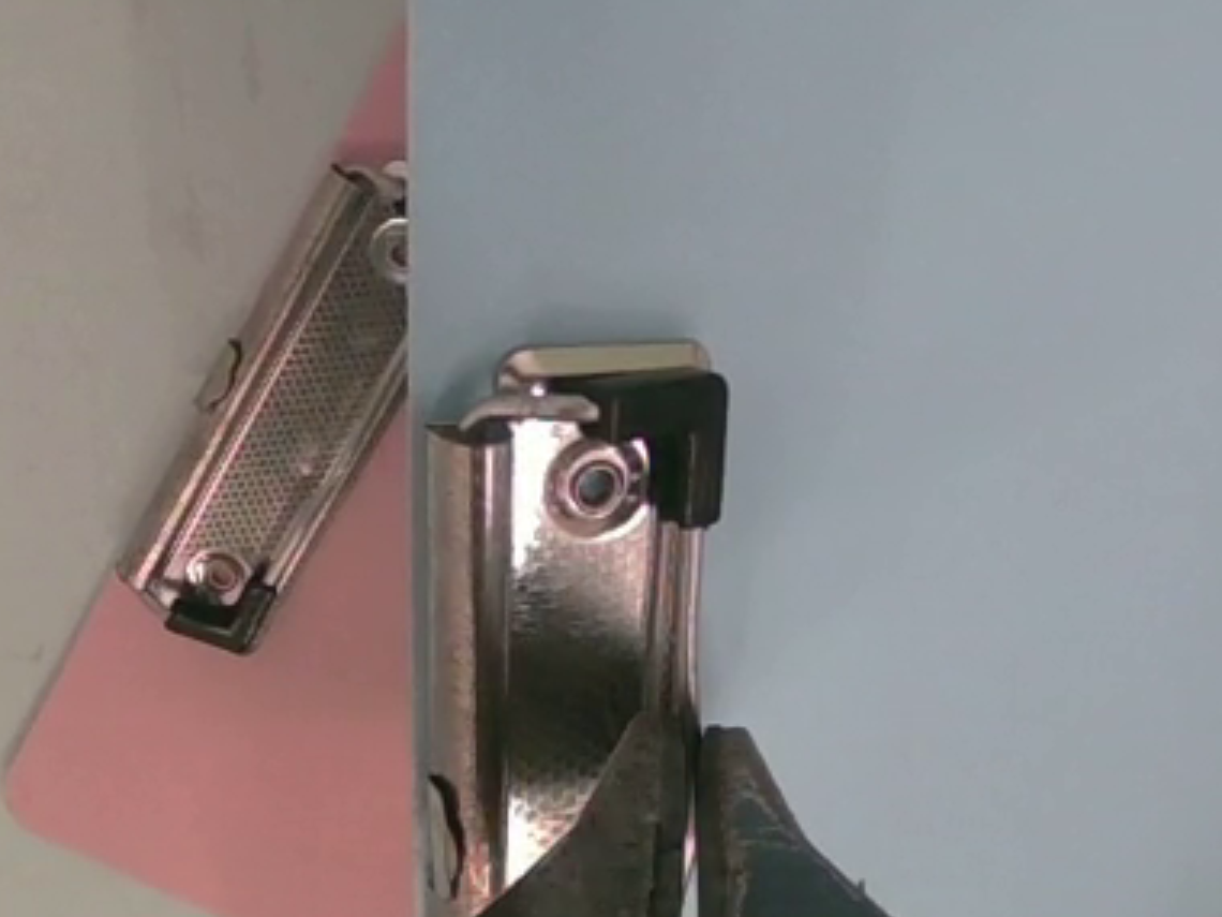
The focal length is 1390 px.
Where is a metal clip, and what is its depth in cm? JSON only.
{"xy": [303, 384], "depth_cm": 25.2}
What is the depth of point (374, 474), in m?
0.26
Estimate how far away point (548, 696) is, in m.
0.14
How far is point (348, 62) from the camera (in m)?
0.23
